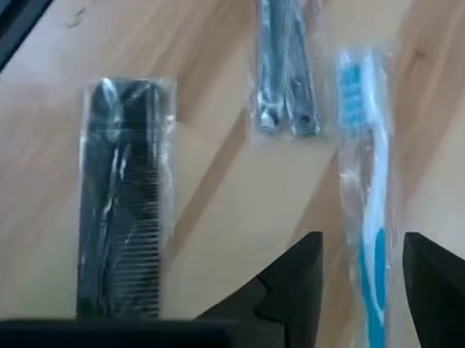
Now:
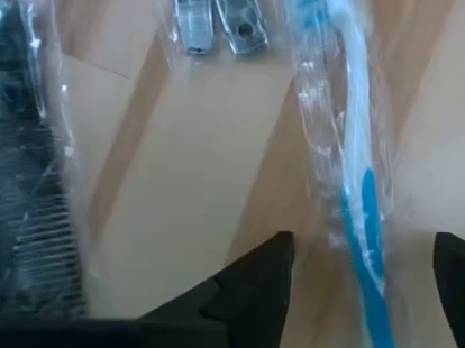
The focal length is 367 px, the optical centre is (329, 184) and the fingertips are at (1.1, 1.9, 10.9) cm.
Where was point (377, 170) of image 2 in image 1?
[388, 229]
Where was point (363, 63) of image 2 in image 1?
[386, 155]
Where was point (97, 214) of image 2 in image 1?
[176, 242]
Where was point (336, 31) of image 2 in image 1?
[369, 131]
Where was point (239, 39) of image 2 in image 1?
[299, 125]
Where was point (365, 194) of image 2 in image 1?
[378, 246]
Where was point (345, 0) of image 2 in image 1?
[378, 112]
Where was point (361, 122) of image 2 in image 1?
[380, 196]
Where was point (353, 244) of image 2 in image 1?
[365, 280]
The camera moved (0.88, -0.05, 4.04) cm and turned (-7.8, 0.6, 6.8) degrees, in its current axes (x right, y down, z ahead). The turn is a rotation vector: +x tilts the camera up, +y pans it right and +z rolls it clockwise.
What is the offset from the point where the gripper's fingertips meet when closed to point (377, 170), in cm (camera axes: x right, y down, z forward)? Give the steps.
Same point in image 1: (388, 229)
Lens distortion: small
With the camera's turn undone = (388, 229) rotated by (7.8, -0.6, -6.8) degrees = (386, 172)
Parallax in x = 386 - 377 = 9 px, too small to triangulate
Depth by eye: about 11.3 cm
Right of the camera = (x - centre x) * depth / focal length = (377 - 329) * 11.3 / 367 = 1.5 cm
Down from the camera = (y - centre y) * depth / focal length = (170 - 184) * 11.3 / 367 = -0.4 cm
Offset = (right, down, depth) - fingertips = (1.5, -0.4, 11.3) - (1.1, 1.9, 10.9) = (0.4, -2.3, 0.4) cm
Between the fingers? no
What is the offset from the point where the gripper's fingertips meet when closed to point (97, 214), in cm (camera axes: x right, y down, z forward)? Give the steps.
Same point in image 1: (176, 242)
Lens distortion: small
With the camera's turn undone = (176, 242) rotated by (7.8, -0.6, -6.8) degrees = (179, 209)
Parallax in x = 179 - 97 = 82 px
Pixels from centre = 179 - 329 = -150 px
Depth = (focal length * move right - pixels from centre * move ahead) / parallax = (367 * 0.88 - (-150) * 4.04) / 82 = (322.96 - (-606)) / 82 = 928.96 / 82 = 11.3 cm
Right of the camera = (x - centre x) * depth / focal length = (97 - 329) * 11.3 / 367 = -7.1 cm
Down from the camera = (y - centre y) * depth / focal length = (214 - 184) * 11.3 / 367 = 0.9 cm
Offset = (right, down, depth) - fingertips = (-7.1, 0.9, 11.3) - (1.1, 1.9, 10.9) = (-8.2, -1.0, 0.4) cm
Between the fingers? no
